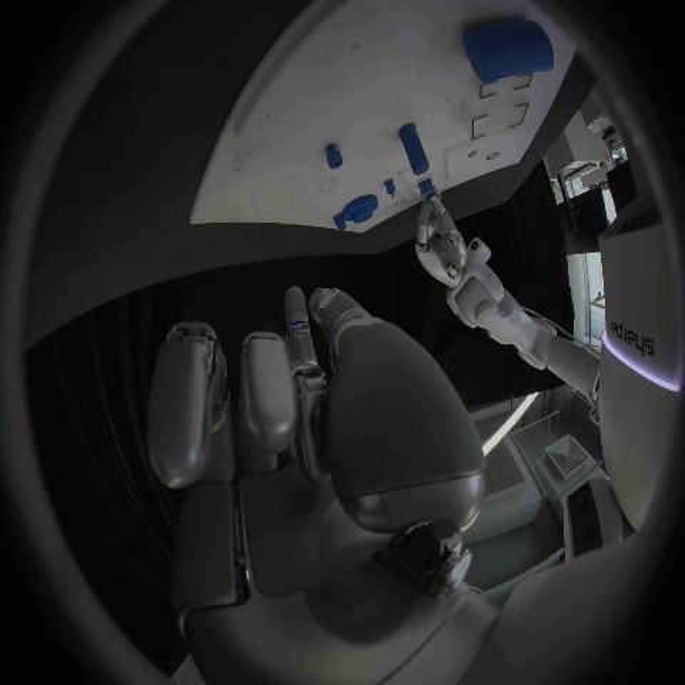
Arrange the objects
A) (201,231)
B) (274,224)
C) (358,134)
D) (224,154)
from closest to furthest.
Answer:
1. (224,154)
2. (358,134)
3. (201,231)
4. (274,224)

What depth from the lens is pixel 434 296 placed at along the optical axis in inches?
40.15

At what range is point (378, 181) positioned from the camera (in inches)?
9.14

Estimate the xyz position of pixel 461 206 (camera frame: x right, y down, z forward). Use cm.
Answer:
(37.9, -33.3, 46.2)

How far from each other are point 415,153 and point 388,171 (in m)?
0.097

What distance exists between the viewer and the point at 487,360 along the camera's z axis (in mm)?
1155

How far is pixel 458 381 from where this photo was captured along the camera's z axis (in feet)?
3.988

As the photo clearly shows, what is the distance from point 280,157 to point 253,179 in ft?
0.102

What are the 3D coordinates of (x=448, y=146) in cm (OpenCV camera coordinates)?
(14.2, -20.1, 17.3)

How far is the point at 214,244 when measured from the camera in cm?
22.7

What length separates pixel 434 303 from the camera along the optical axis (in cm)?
103.5

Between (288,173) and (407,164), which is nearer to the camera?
(288,173)

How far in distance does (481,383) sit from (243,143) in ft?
5.504

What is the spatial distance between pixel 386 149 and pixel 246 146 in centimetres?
13.2

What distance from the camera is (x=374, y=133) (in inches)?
4.97

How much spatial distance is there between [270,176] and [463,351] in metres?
1.352

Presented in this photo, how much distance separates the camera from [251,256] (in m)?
0.325

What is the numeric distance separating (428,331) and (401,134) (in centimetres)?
109.7

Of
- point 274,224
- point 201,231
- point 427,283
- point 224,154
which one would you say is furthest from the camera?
point 427,283

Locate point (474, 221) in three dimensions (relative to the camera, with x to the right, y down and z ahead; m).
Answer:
(0.913, -0.642, 0.999)

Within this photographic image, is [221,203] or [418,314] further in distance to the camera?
[418,314]

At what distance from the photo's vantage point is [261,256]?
0.344 meters
